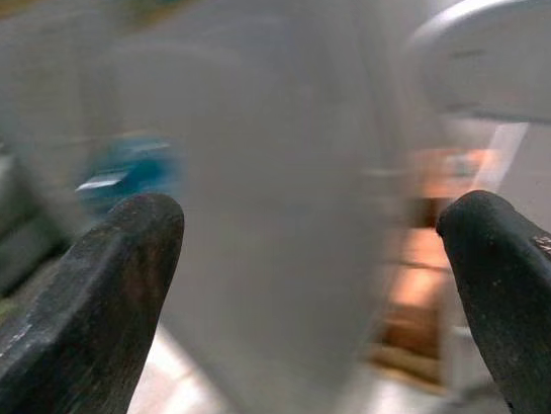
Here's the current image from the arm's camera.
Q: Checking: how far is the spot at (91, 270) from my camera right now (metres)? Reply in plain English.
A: Its depth is about 0.065 m.
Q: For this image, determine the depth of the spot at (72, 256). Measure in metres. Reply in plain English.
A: About 0.068 m.
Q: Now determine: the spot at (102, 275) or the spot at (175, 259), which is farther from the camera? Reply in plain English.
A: The spot at (175, 259) is deeper.
